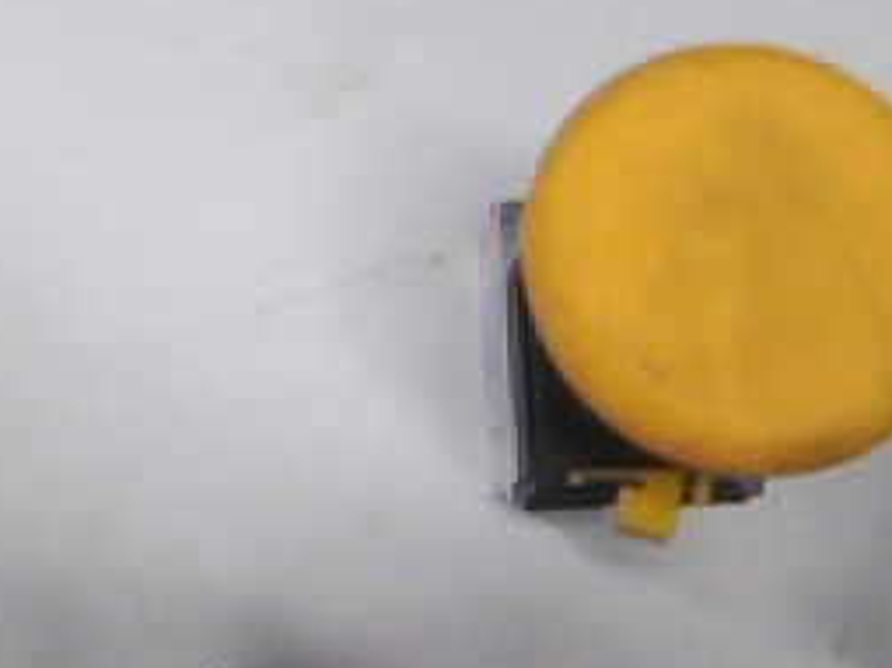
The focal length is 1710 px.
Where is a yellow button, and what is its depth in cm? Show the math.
Pixel: (743, 232)
Endpoints: (745, 47), (745, 473)
Span in pixels = 473 - 47 = 426 px
Physical span ≈ 3.7 cm
Distance = focal length × physical span / span in pixels = 1710 × 3.7 / 426 = 14.9 cm
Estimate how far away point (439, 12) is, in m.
0.228
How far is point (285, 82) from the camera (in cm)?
22.5
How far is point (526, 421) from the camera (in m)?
0.182
